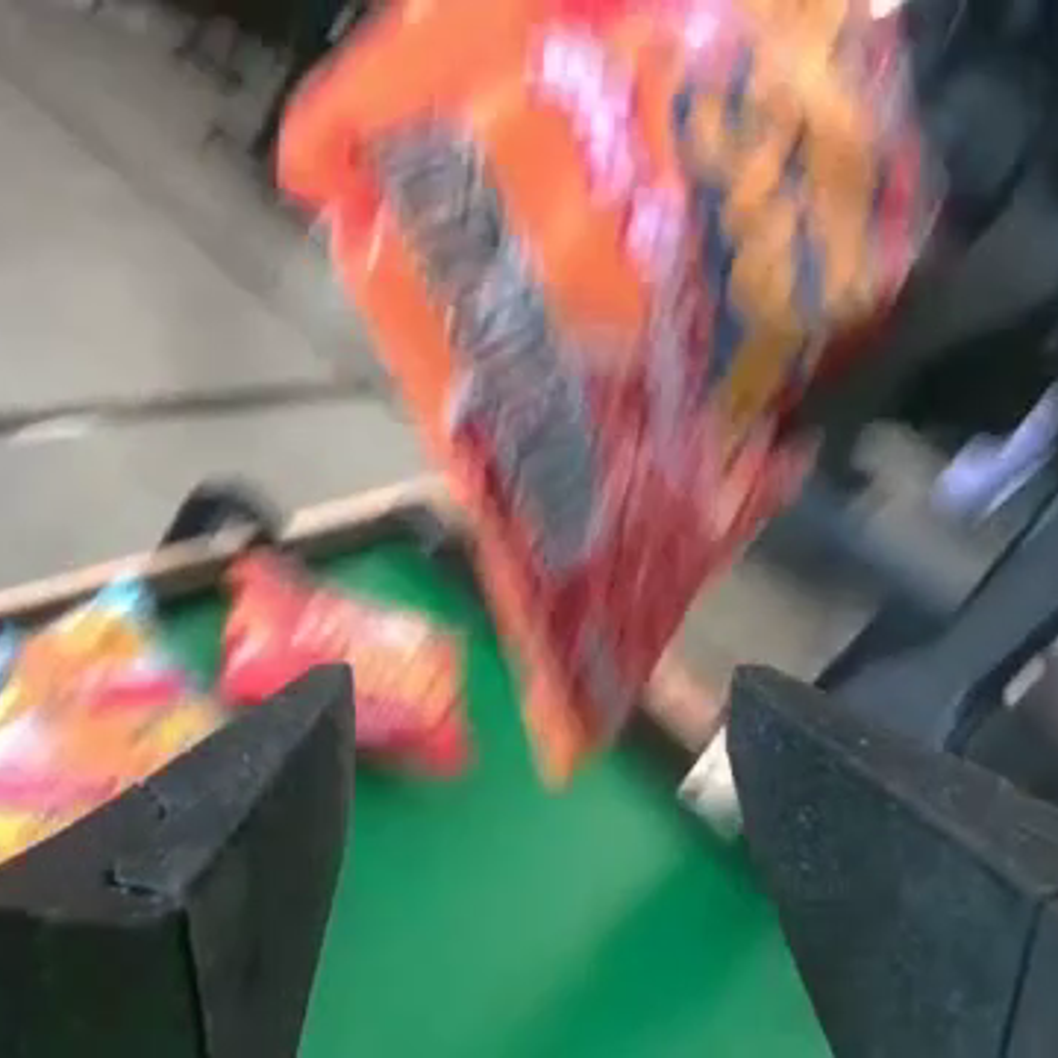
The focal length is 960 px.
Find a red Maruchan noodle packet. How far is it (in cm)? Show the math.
Pixel: (304, 627)
Edges: (229, 619), (461, 711)
Apparent size = √((461 − 229)² + (711 − 619)²) = 250 px
True size ≈ 13.9 cm
Depth = focal length × true size ÷ apparent size = 960 × 13.9 ÷ 250 = 53.4 cm
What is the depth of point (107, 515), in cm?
198.6
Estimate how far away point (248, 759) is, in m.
0.080
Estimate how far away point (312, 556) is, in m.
0.650
